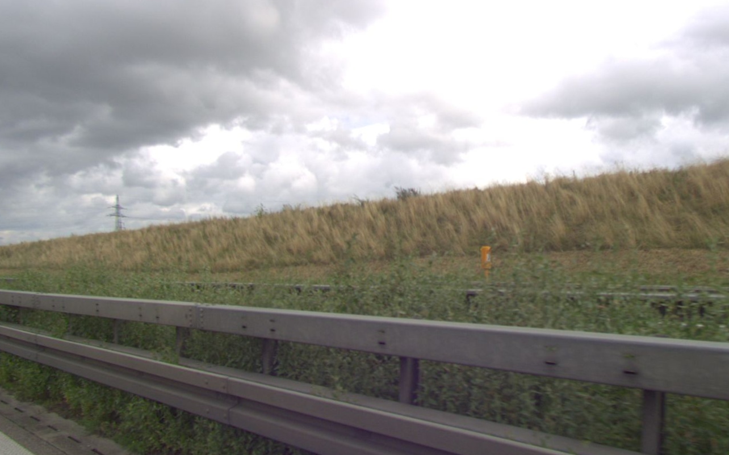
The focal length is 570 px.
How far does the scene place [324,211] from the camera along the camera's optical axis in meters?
42.5

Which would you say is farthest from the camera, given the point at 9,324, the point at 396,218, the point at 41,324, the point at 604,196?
the point at 396,218

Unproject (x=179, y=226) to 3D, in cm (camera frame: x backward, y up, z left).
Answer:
(-6136, 6, 1923)

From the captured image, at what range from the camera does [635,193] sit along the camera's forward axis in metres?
25.6

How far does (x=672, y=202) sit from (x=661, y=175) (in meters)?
2.52

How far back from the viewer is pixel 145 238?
62844mm

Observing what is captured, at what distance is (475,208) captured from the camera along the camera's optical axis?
31.3 m

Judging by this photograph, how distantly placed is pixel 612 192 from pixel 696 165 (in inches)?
149

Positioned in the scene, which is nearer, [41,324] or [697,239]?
[41,324]

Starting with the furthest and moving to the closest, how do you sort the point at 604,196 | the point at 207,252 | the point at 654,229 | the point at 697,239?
the point at 207,252 > the point at 604,196 > the point at 654,229 > the point at 697,239

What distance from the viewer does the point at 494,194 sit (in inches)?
1272

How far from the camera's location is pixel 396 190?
39.6 m

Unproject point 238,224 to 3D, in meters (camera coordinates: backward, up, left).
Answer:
(-51.78, 0.15, 11.19)

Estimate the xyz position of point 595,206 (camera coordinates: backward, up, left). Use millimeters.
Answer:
(-26180, 997, -10969)

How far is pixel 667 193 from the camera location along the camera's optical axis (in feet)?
80.3

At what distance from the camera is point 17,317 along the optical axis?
26.9ft

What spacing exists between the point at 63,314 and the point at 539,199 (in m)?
25.6

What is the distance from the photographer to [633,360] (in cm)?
199

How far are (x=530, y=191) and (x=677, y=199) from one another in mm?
8271

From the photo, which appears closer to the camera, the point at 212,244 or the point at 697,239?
the point at 697,239

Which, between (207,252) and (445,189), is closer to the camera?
(445,189)

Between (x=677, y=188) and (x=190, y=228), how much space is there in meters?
46.3

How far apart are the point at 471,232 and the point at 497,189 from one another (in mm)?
4193
